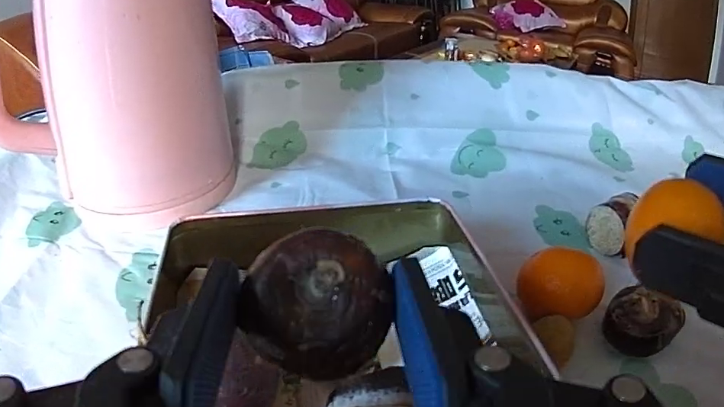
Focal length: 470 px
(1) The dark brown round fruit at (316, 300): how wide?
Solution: 3.7 centimetres.
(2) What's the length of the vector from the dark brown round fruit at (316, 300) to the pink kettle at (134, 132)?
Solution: 22.3 centimetres.
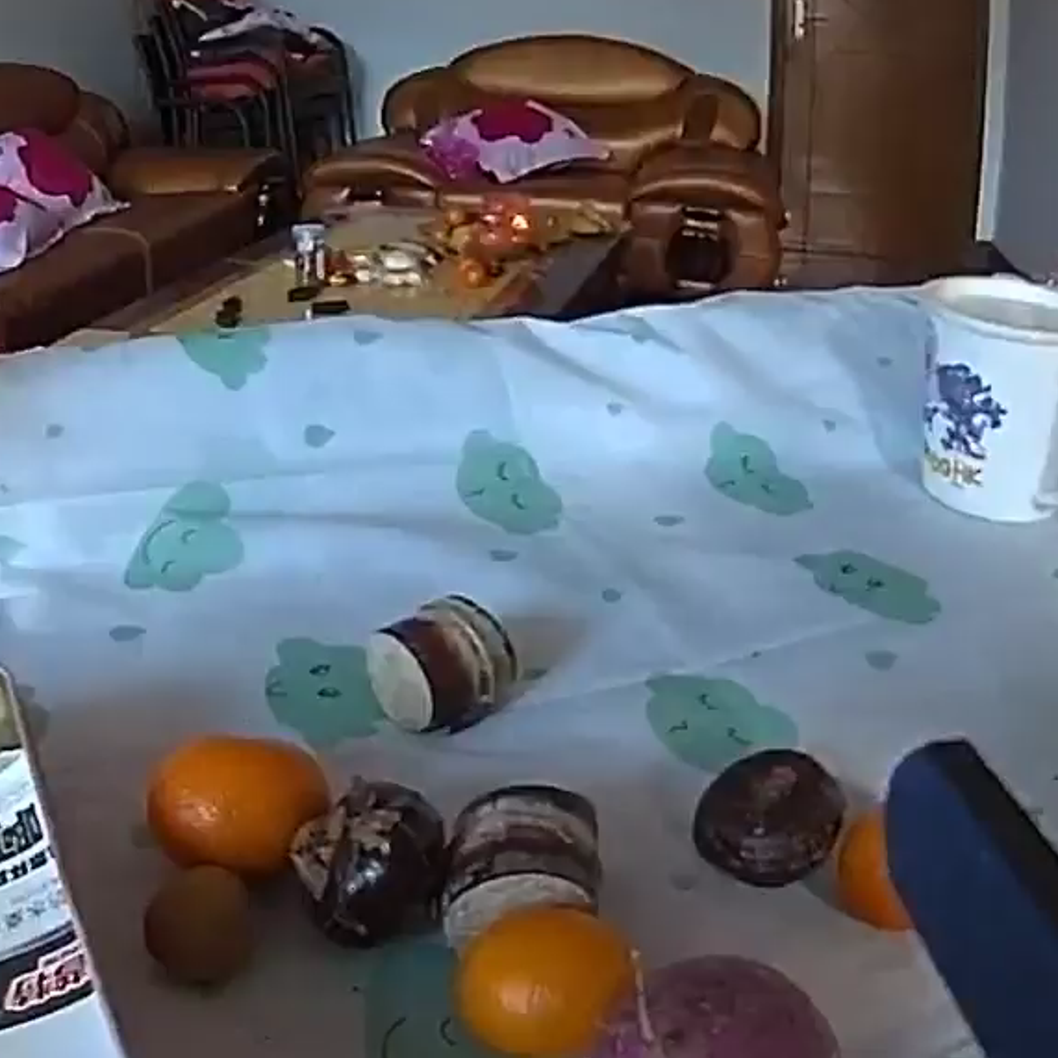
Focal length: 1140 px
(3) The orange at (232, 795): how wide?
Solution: 4.2 centimetres.
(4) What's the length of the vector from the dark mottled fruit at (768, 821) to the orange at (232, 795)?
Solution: 13.9 centimetres.
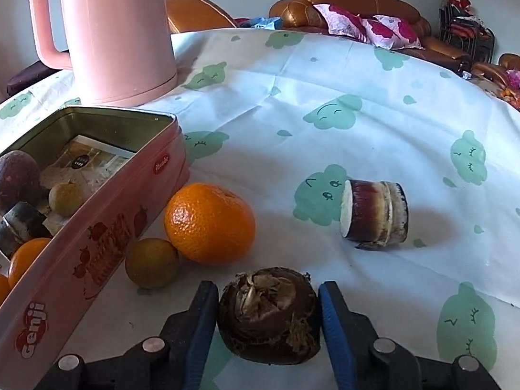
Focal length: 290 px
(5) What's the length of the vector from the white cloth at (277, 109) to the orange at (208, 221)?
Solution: 19.6 centimetres.
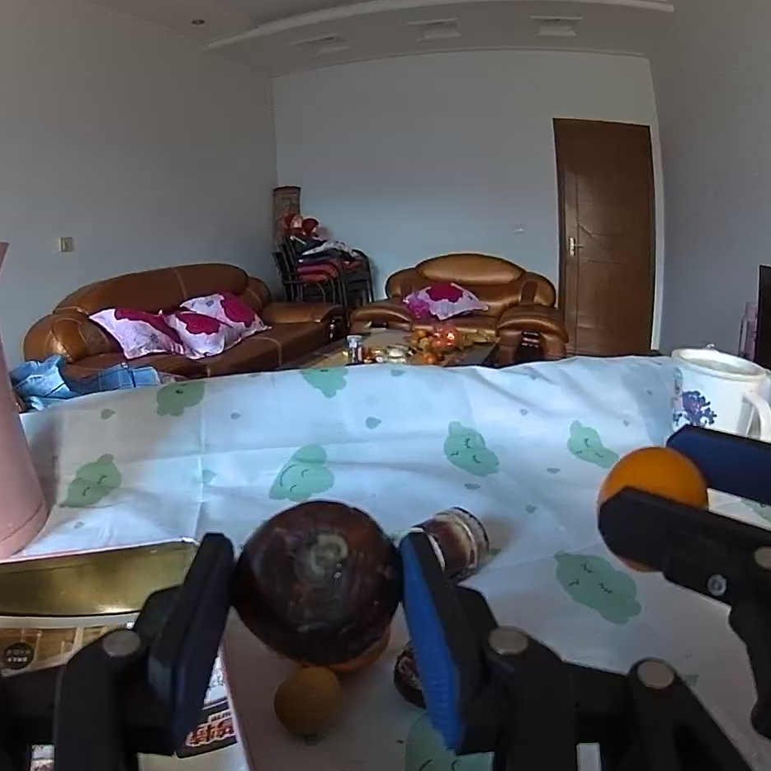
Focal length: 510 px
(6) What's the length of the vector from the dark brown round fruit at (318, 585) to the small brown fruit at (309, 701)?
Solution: 9.9 centimetres.
